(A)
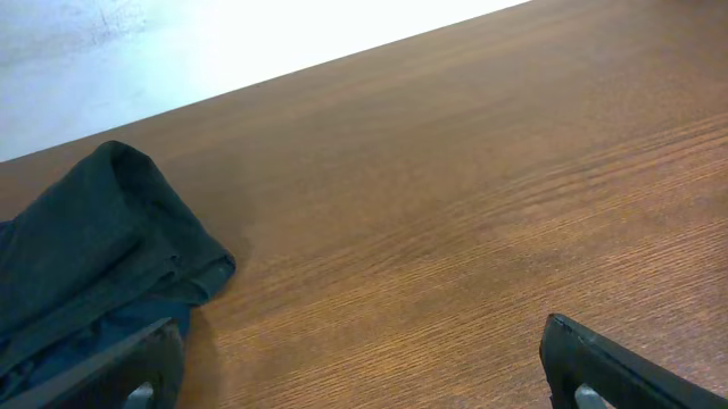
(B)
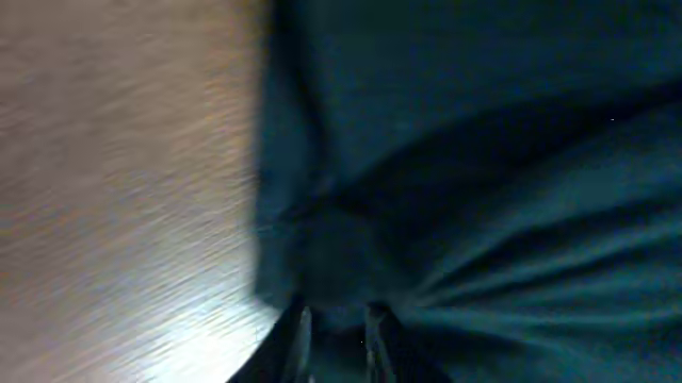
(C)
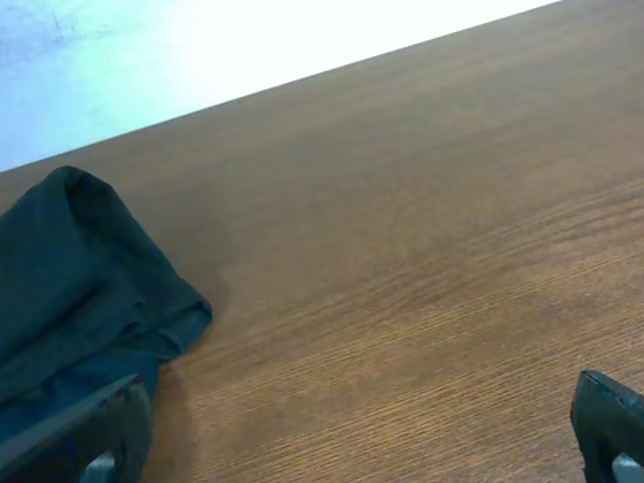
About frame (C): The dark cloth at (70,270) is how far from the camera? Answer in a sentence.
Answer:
The z-distance from the camera to the dark cloth at (70,270) is 11.7 inches.
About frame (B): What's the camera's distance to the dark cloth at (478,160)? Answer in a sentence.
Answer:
The distance between the camera and the dark cloth at (478,160) comes out to 4.2 inches.
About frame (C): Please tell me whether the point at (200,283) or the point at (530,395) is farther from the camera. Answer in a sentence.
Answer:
Of the point at (200,283) and the point at (530,395), the more remote from the camera is the point at (200,283).
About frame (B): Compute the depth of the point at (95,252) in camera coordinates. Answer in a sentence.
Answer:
The distance between the lens and the point at (95,252) is 4.1 inches.
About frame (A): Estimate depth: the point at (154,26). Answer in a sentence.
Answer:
The camera is separated from the point at (154,26) by 19.5 inches.
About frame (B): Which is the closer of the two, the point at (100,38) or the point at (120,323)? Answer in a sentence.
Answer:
Between the point at (120,323) and the point at (100,38), the nearer to the camera turns out to be the point at (100,38).
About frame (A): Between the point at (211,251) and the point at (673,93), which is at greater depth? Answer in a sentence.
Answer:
As for the point at (211,251) and the point at (673,93), the farther away is the point at (673,93).
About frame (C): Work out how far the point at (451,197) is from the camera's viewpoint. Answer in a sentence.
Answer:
From where the picture was taken, the point at (451,197) is about 13.5 inches away.
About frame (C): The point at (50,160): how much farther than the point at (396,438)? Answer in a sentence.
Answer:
Measured from the camera, the point at (50,160) sits behind the point at (396,438) by 14.3 inches.
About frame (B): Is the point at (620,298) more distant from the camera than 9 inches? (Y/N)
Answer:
N
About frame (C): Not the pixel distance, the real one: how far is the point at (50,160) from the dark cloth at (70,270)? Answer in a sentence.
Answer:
The distance of the point at (50,160) from the dark cloth at (70,270) is about 14.2 inches.
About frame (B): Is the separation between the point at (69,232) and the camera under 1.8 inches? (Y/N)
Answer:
N
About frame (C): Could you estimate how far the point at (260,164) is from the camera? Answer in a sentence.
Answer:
From the look of it, the point at (260,164) is 17.8 inches from the camera.
